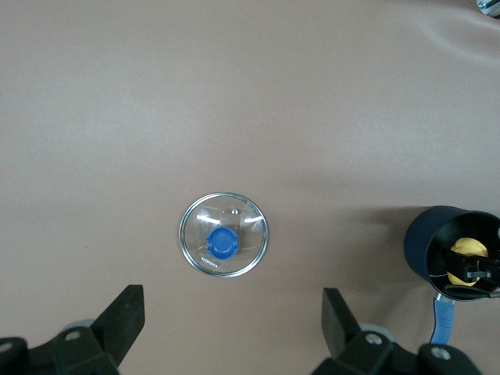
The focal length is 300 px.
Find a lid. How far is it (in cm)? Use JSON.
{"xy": [223, 234], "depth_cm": 53.5}
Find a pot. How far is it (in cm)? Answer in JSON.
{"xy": [425, 239], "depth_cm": 54.9}
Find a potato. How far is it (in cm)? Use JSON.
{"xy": [467, 250], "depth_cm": 52.5}
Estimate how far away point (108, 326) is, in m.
0.12
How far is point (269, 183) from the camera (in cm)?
58.8
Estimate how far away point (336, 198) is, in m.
0.60
